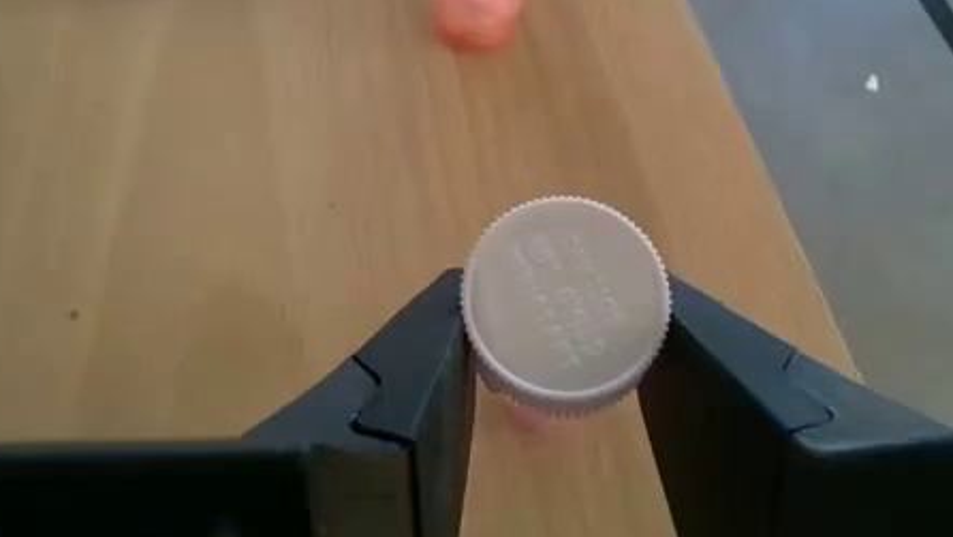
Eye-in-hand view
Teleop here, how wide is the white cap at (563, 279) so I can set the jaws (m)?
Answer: 0.026 m
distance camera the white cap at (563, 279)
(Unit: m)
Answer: 0.085 m
